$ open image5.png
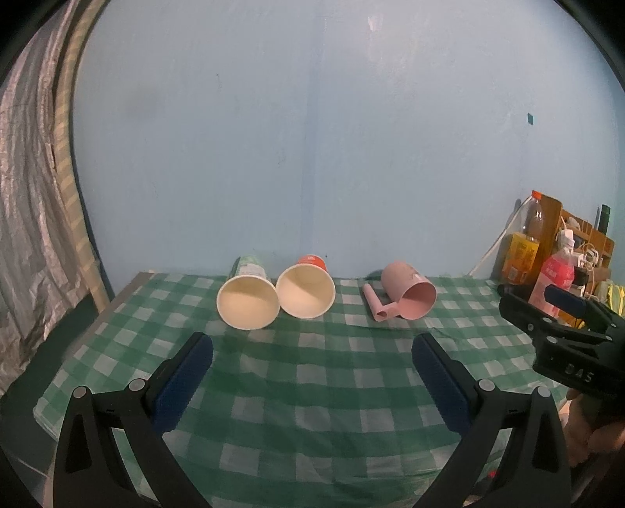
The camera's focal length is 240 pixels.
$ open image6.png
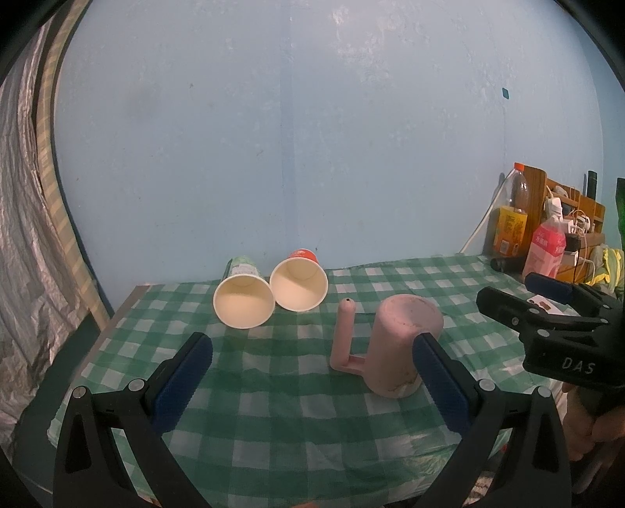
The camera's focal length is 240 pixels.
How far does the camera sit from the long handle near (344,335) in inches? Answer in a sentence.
From the lens, the long handle near (344,335) is about 9.6 inches away.

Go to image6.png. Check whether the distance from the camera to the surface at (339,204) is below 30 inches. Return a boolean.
true

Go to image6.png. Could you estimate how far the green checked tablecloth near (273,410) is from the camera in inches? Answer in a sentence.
Along the camera's viewing axis, the green checked tablecloth near (273,410) is 8.5 inches out.

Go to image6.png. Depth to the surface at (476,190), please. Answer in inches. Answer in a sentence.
Measured from the camera, the surface at (476,190) is 18.7 inches away.

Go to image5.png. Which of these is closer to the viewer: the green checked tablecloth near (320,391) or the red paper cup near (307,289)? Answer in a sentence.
Comparing the green checked tablecloth near (320,391) and the red paper cup near (307,289), the smaller distance from the camera belongs to the green checked tablecloth.

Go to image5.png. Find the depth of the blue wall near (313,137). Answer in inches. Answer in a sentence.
The blue wall near (313,137) sits 14.8 inches from the camera.

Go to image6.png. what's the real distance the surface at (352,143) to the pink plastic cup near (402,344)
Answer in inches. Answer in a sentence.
In the real scene, the surface at (352,143) and the pink plastic cup near (402,344) are separated by 14.2 inches, point to point.

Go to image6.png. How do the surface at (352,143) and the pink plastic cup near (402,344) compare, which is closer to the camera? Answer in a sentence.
In the comparison between the surface at (352,143) and the pink plastic cup near (402,344), the closer to the camera is the pink plastic cup near (402,344).

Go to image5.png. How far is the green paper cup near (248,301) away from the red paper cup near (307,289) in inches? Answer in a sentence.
Going straight from the green paper cup near (248,301) to the red paper cup near (307,289) covers 3.9 inches.

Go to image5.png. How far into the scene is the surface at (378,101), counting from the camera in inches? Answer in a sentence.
The depth at the surface at (378,101) is 13.8 inches.

